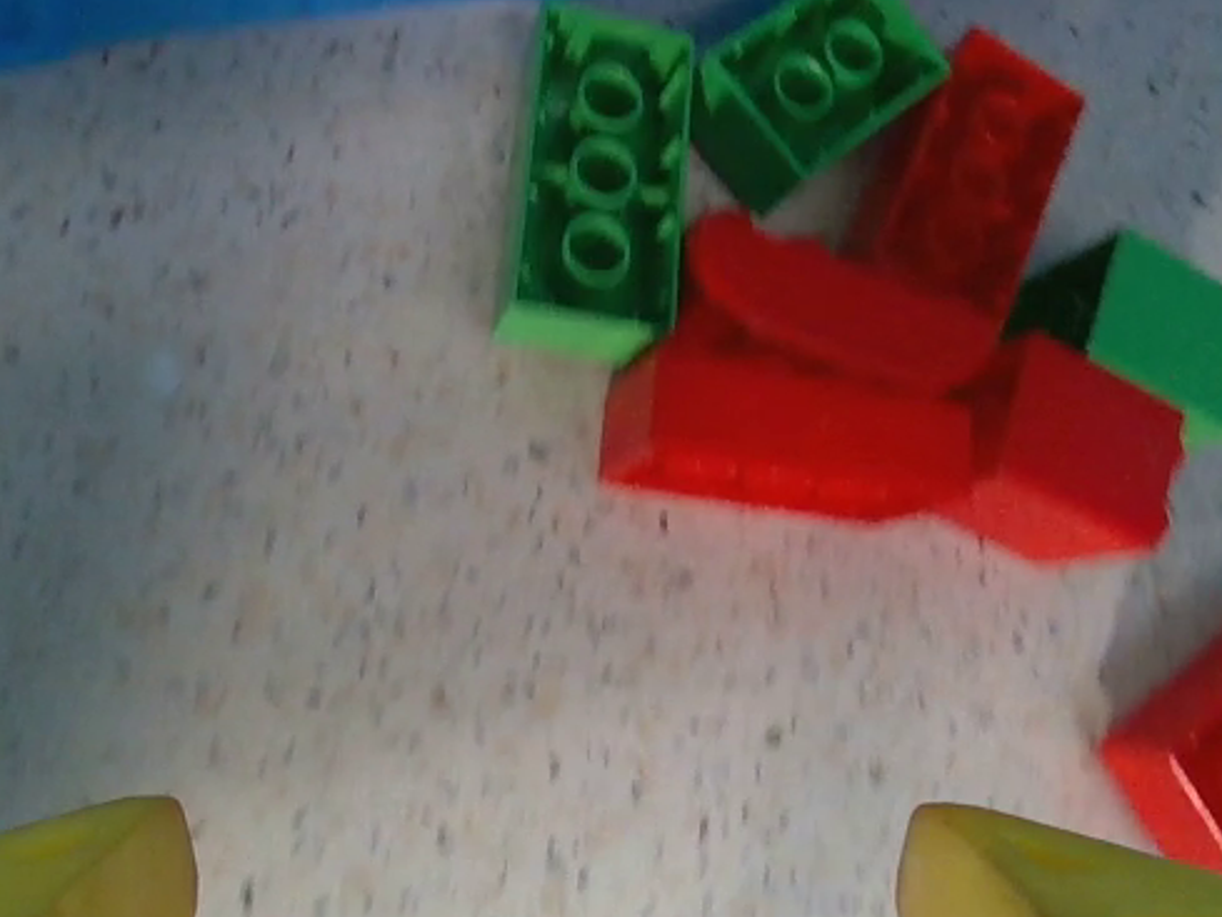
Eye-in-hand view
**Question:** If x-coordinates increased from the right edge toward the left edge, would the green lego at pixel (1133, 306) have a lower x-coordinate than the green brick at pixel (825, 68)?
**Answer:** Yes

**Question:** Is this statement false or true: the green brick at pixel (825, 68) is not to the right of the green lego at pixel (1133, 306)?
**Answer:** True

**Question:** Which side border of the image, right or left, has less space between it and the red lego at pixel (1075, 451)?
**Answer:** Right

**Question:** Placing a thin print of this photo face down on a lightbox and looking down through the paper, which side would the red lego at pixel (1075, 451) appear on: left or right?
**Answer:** Left

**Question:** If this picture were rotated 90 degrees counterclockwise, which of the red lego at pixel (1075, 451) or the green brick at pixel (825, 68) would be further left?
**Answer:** The green brick

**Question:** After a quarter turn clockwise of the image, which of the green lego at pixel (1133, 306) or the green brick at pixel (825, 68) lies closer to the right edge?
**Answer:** The green brick

